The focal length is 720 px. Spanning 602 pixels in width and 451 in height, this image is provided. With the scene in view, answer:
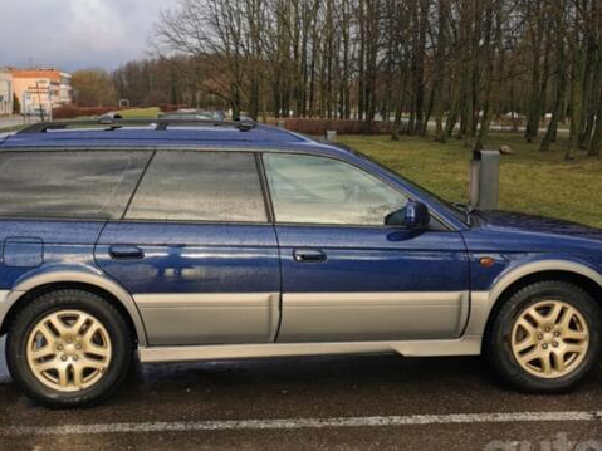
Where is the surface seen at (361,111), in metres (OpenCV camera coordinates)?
(4.23, -8.06, 50.66)

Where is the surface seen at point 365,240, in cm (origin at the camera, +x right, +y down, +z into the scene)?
(37, 9, 422)

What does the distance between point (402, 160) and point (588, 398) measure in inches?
808

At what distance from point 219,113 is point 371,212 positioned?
22.6 meters

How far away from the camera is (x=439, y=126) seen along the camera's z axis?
3793cm

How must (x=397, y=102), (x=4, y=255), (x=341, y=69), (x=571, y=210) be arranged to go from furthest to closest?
1. (x=341, y=69)
2. (x=397, y=102)
3. (x=571, y=210)
4. (x=4, y=255)

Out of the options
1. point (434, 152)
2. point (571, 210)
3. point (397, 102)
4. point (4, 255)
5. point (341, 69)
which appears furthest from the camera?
point (341, 69)

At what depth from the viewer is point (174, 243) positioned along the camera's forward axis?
407cm

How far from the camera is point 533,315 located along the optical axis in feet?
14.5

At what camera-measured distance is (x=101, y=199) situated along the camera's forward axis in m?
4.20

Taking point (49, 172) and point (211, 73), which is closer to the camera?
point (49, 172)

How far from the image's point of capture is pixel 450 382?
4745 mm

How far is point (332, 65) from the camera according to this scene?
50060 millimetres

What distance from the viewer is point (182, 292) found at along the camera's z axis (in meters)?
4.07

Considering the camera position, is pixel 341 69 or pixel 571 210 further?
pixel 341 69

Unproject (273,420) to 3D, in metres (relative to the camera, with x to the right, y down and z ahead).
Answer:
(-0.16, 1.10, 4.10)

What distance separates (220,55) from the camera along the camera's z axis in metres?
45.5

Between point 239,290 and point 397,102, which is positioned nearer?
point 239,290

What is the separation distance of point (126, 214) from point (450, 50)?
1302 inches

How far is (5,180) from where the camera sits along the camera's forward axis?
13.8 ft

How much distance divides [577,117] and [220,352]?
939 inches

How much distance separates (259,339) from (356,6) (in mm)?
44025

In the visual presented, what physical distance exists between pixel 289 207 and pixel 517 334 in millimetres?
1586
